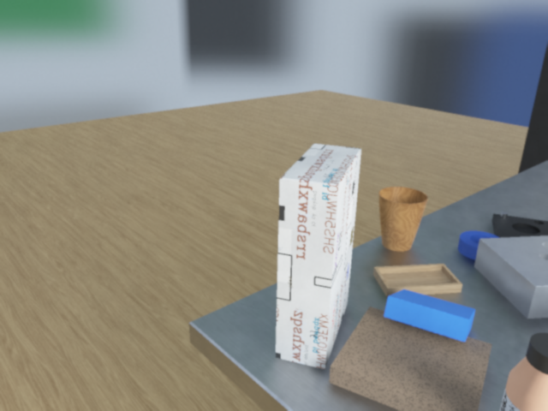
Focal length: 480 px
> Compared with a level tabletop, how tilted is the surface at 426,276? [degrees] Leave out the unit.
0
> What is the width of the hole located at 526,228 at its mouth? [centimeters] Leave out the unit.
3.9
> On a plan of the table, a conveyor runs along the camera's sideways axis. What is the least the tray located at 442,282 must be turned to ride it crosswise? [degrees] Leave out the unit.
82
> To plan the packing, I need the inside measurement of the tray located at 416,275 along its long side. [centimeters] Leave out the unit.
8.7
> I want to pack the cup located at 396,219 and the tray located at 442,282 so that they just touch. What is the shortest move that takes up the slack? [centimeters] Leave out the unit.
5.6
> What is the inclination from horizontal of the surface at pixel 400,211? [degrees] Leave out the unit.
82
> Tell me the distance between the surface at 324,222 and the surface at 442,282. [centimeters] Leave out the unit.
27.4
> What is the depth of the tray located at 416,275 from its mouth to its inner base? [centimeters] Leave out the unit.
0.8
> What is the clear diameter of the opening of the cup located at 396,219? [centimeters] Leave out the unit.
6.4
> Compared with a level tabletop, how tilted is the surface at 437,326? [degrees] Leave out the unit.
67
